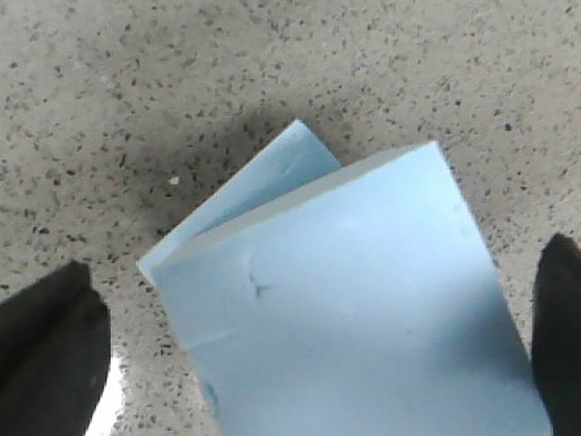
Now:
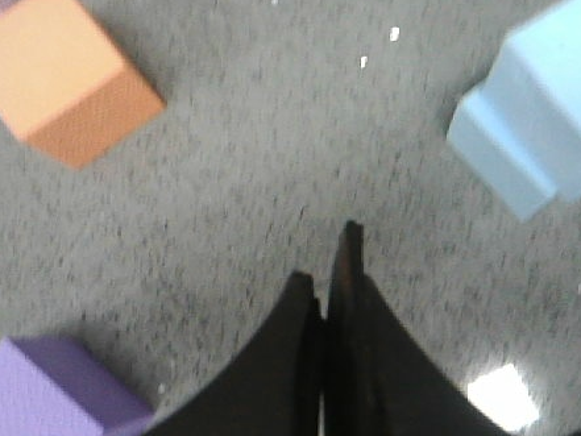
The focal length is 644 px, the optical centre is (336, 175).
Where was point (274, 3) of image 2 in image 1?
out of view
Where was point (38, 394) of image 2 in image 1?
out of view
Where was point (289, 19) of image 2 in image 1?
out of view
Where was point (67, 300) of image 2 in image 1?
out of view
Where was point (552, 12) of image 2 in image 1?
[260, 244]
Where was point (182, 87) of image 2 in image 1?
out of view
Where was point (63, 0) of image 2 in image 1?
out of view
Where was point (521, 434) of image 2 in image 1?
out of view
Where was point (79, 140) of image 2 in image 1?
out of view
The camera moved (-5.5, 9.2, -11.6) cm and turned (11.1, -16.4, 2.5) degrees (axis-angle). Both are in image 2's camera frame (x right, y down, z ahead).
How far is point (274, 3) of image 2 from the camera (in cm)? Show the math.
Same point in image 1: out of view, so can't triangulate
Depth ≈ 36.5 cm
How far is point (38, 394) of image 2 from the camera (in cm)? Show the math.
Same point in image 1: out of view, so can't triangulate
Depth ≈ 26.3 cm
